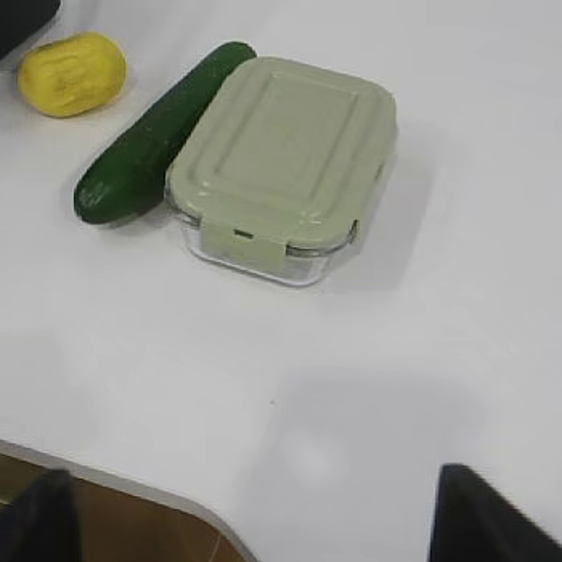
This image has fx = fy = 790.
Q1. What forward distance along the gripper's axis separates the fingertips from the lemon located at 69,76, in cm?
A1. 42.2 cm.

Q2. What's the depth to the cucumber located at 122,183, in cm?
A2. 43.7 cm.

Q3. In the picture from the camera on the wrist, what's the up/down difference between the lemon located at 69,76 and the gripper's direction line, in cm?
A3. 2.8 cm up.

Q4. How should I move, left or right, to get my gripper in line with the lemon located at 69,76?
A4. Left.

